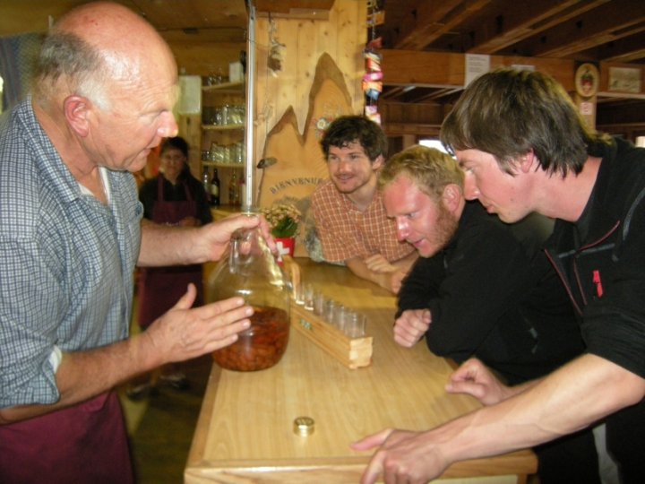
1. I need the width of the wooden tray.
0.07 meters
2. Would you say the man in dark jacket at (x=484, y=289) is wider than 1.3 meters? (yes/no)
no
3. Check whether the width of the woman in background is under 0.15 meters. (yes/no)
no
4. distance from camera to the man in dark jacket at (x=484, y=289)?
1.97 meters
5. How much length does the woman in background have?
1.37 meters
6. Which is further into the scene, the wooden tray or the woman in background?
the woman in background
